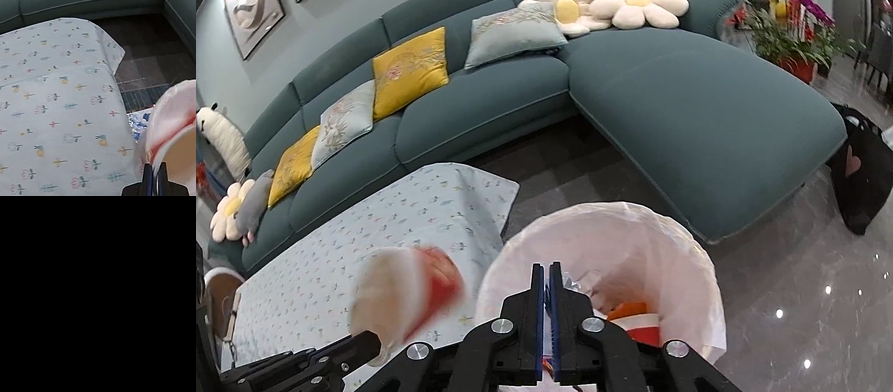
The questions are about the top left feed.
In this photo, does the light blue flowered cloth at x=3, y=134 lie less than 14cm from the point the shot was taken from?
No
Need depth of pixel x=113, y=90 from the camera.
34.5cm
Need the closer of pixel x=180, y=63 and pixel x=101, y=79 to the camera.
Pixel x=101, y=79
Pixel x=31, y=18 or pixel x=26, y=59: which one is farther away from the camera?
Pixel x=31, y=18
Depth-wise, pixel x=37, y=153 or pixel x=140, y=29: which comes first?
Pixel x=37, y=153
